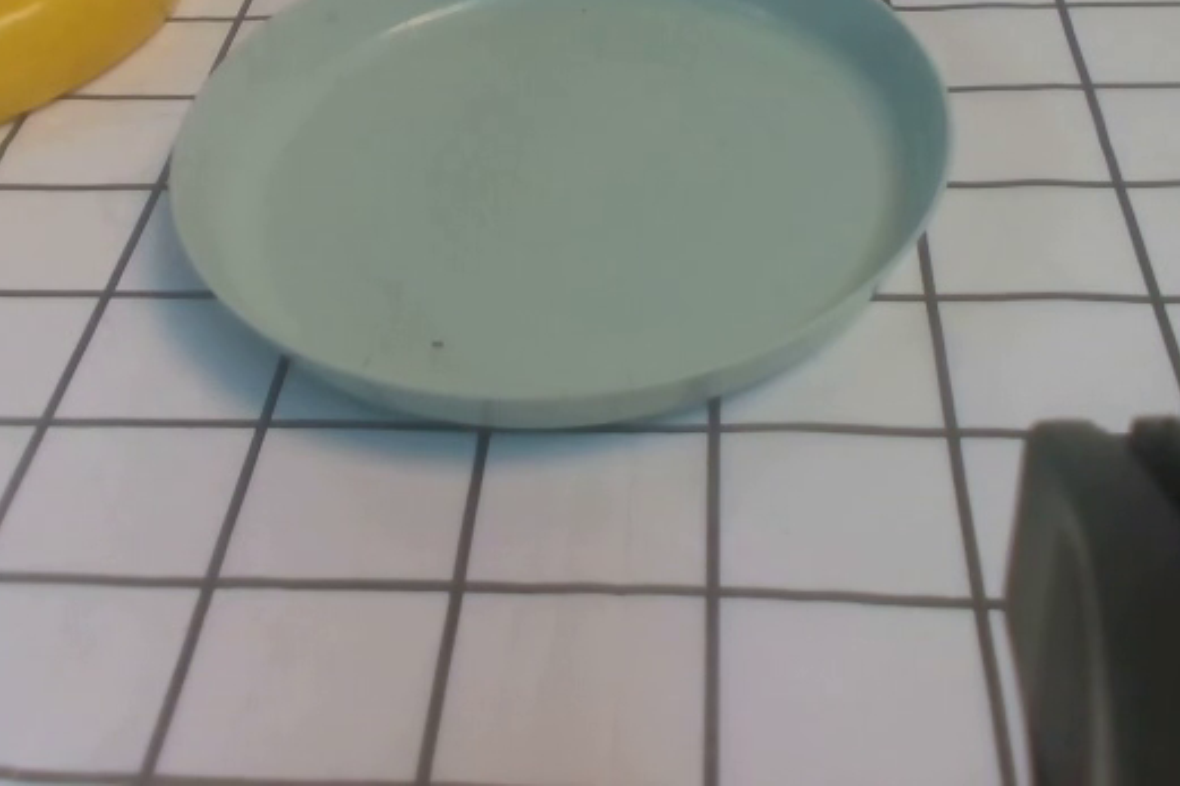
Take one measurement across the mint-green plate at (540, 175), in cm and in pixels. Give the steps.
Actual size: about 19.4 cm
Edges: (173, 174), (943, 174)
Apparent size = 943 - 173 = 770 px
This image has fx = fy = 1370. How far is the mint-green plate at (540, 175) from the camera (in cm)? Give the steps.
Depth = focal length * actual size / apparent size = 1370 * 19.4 / 770 = 34.5 cm
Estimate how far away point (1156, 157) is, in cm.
36.5
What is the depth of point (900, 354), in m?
0.318
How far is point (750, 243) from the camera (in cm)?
34.4
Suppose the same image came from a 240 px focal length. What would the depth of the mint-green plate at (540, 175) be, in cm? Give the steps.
Depth = focal length * actual size / apparent size = 240 * 19.4 / 770 = 6.0 cm
